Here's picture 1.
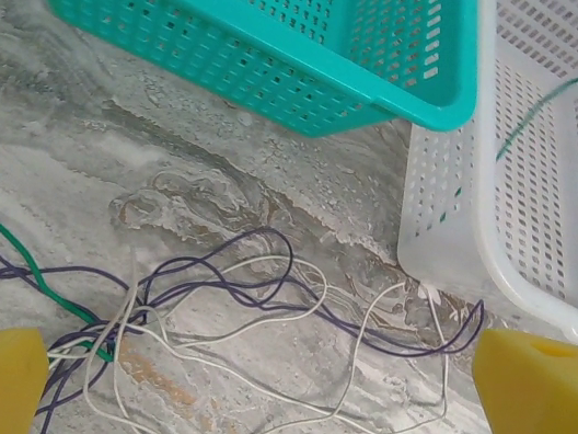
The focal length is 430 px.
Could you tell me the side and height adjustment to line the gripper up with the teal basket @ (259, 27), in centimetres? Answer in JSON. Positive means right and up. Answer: {"right_cm": 0.0, "up_cm": 5.6}
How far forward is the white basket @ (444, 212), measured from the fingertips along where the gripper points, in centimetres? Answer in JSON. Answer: {"value_cm": 14.2}
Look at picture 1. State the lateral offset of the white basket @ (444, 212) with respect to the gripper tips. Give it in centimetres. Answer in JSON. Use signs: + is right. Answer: {"right_cm": 10.3}
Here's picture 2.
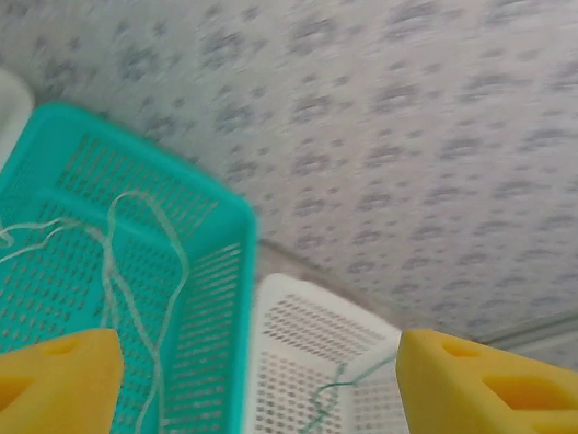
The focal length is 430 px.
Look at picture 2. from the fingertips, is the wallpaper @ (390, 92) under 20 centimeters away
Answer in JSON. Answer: {"value": false}
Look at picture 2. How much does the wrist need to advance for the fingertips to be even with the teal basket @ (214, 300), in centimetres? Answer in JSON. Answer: {"value_cm": 29.8}
